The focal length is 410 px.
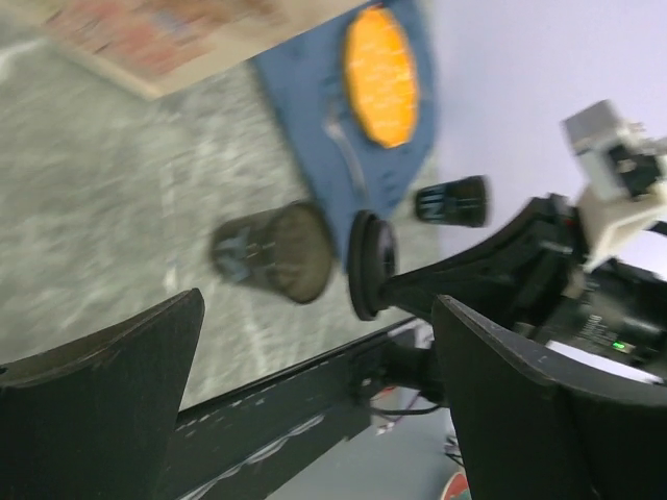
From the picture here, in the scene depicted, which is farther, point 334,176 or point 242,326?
point 334,176

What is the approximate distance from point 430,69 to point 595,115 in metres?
0.64

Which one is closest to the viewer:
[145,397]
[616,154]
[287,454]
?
[145,397]

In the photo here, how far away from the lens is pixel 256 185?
42.5 centimetres

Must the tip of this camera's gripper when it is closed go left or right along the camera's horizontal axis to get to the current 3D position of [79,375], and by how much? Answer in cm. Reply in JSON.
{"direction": "left", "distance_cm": 4.3}

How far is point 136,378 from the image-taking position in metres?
0.10

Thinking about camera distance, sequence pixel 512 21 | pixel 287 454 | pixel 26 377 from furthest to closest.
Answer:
pixel 512 21 → pixel 287 454 → pixel 26 377

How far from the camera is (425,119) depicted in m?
0.76

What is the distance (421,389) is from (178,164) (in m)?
0.44

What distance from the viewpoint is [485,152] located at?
803mm

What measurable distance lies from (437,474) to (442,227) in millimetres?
505

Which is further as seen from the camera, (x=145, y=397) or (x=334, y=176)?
(x=334, y=176)

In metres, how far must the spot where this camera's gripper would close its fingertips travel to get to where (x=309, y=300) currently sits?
0.20

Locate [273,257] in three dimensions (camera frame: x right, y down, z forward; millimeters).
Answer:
(-44, 4, 308)

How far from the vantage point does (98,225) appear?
0.30 m

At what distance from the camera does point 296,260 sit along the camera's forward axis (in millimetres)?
328

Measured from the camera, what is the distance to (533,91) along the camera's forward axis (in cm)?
74.6

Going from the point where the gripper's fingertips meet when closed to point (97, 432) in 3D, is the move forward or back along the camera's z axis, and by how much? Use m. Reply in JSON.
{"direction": "back", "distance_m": 0.066}

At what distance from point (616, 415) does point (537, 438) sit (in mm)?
23

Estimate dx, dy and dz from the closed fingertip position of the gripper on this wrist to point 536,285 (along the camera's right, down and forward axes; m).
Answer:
(0.120, 0.001, 0.077)

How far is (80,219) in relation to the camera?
0.29 meters

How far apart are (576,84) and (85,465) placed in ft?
2.80

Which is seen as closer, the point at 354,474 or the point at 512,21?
the point at 354,474

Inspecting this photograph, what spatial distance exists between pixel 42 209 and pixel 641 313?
37.4 cm

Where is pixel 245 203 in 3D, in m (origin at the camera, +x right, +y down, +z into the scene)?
(-0.088, -0.050, 0.413)

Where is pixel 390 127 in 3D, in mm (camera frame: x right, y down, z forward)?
(90, -195, 634)

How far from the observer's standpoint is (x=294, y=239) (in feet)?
1.07
